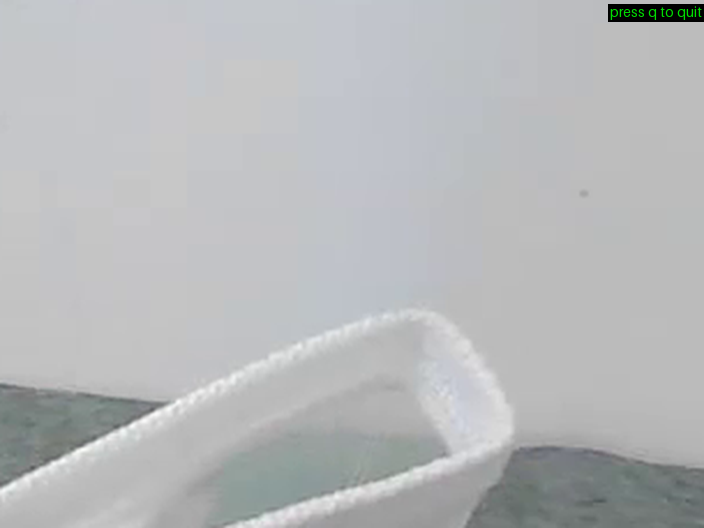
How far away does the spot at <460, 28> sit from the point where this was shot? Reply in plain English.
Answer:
The spot at <460, 28> sits about 40.1 cm away.
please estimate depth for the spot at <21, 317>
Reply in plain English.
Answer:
Around 48.4 cm.
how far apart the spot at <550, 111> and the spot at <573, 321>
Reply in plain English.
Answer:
That's roughly 9.4 cm.
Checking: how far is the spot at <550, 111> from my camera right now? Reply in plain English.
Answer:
Roughly 41.0 cm from the viewpoint.
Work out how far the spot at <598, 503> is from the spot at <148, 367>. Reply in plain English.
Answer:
About 21.4 cm, straight-line.
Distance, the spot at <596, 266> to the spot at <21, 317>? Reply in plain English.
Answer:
I'd say 25.9 cm.
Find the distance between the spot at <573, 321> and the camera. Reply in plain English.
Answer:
Maybe 44.8 cm.
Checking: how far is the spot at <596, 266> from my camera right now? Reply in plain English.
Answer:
I'd say 43.5 cm.
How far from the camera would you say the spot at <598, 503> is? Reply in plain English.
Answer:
I'd say 41.1 cm.
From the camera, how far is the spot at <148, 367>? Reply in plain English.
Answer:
48.6 cm or so.
